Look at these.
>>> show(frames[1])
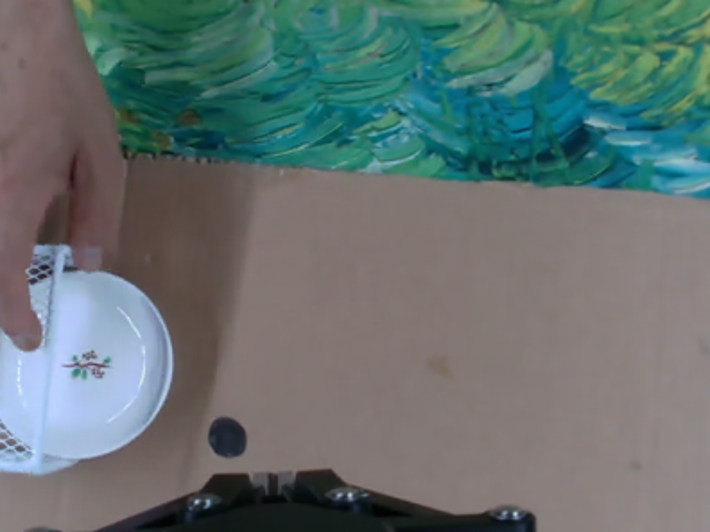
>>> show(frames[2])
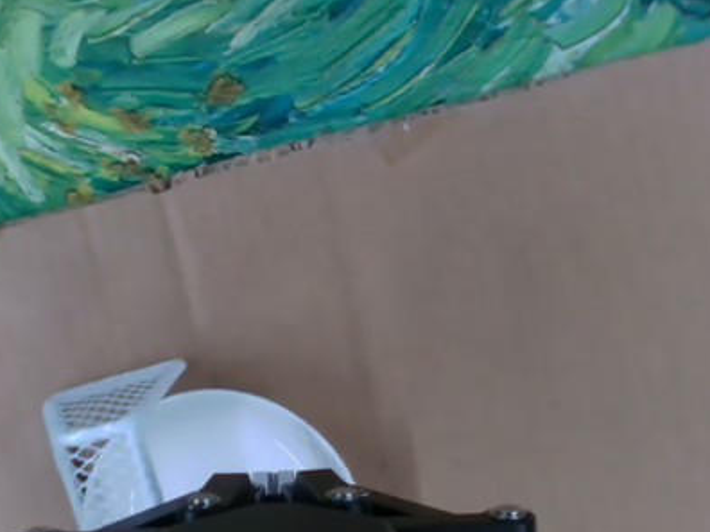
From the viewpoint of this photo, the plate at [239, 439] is 0.28 m away.
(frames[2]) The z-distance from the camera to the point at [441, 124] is 0.28 m.
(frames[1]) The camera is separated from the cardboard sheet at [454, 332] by 0.45 m.
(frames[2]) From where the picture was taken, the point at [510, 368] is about 0.29 m away.
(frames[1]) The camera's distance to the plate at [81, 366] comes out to 0.44 m.
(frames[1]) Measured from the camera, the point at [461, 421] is 0.45 m away.
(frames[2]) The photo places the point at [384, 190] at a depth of 0.29 m.
